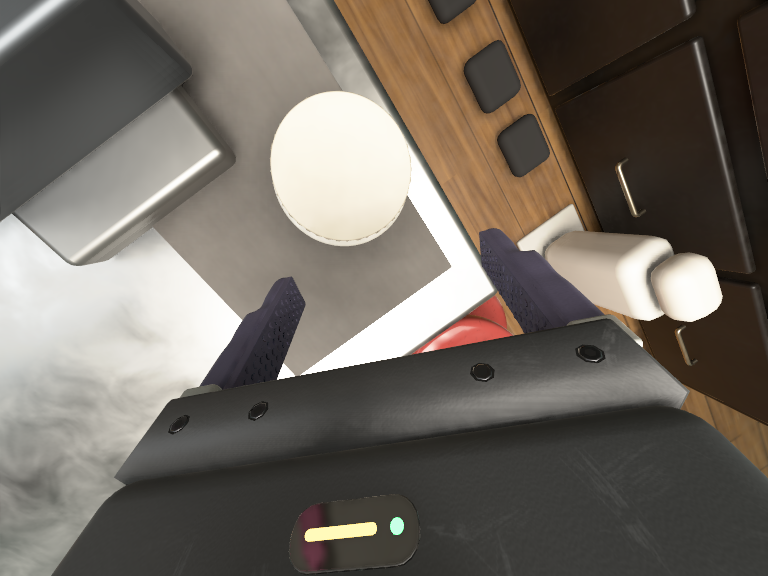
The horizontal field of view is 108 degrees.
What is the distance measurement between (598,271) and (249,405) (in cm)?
108.8

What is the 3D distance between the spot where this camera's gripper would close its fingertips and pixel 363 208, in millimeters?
38

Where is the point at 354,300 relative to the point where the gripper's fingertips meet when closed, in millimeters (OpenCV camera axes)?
(-32, 23, 145)

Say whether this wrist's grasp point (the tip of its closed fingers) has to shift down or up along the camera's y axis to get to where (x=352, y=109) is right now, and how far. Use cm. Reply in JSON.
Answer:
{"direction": "up", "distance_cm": 8.3}

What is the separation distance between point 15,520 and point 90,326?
0.851ft

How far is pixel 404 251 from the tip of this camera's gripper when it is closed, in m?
0.144

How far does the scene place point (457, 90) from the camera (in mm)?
965

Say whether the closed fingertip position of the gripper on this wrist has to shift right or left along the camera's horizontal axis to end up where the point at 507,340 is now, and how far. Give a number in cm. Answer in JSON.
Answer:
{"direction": "right", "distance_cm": 2.7}

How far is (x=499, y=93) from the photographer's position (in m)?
0.931

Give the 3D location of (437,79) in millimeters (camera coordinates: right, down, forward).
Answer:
(181, -704, 947)

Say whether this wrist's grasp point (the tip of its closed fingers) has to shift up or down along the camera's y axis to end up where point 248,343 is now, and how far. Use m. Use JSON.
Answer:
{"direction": "down", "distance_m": 0.031}

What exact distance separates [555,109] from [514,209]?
1.135 ft

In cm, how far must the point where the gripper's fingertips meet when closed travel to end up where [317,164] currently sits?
6.7

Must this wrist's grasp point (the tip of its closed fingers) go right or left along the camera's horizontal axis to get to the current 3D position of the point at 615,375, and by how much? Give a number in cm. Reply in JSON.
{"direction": "right", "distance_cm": 4.0}

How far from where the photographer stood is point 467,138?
1009mm

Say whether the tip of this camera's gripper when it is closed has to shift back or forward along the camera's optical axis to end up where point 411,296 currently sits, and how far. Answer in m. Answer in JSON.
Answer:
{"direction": "forward", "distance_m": 0.165}

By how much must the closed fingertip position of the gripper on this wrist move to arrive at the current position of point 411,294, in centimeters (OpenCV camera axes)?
(2.9, 1.7, 15.2)

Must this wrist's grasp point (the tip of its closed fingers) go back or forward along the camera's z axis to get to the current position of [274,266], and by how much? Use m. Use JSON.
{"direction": "forward", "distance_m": 0.124}

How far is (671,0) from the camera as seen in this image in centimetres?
58.0

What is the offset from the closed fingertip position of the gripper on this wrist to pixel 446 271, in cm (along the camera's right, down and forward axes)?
(6.9, -0.9, 16.3)
